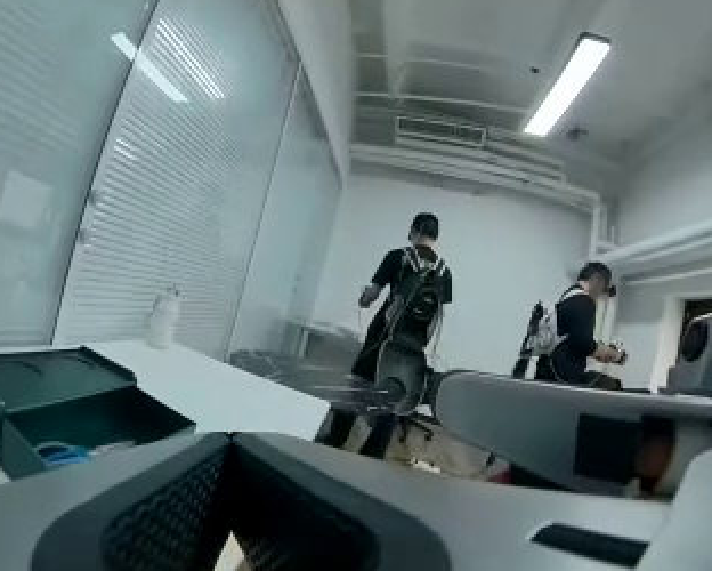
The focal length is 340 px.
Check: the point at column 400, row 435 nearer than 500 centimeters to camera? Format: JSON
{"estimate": true}

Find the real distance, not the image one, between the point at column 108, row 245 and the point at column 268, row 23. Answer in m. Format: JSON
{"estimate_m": 1.328}

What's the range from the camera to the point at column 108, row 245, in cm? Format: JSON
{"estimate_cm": 73.3}

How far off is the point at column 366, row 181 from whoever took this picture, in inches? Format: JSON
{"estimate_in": 164.2}

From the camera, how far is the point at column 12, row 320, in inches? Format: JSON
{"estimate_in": 19.0}

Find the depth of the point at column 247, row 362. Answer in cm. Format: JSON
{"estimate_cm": 157.7}

